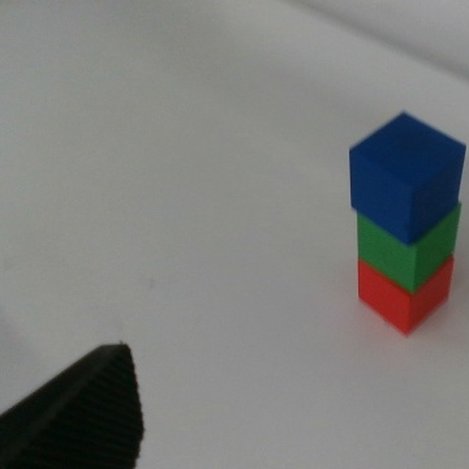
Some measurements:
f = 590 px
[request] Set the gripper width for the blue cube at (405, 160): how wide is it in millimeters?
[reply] Around 72 millimeters.
